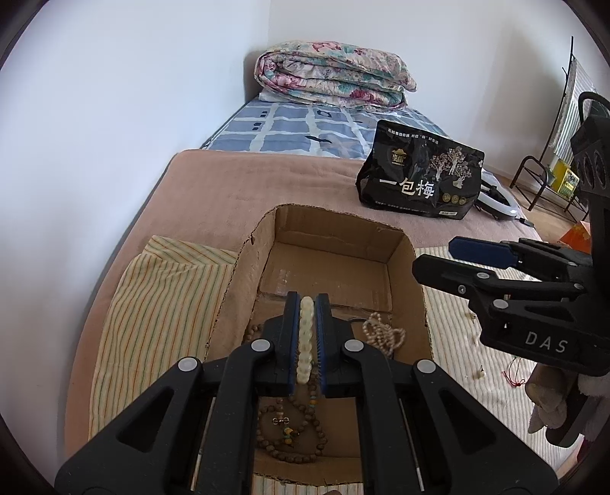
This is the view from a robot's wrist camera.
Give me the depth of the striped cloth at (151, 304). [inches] Its depth is about 8.6 inches.
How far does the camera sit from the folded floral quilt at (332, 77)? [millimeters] Roughly 846 millimeters from the viewpoint.
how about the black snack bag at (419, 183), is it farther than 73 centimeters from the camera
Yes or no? no
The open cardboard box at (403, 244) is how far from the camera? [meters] Its depth is about 0.261 meters.
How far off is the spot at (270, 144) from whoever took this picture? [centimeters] That's 56.7 centimeters.
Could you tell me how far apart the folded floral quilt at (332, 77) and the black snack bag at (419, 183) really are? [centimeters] 79.0 centimeters
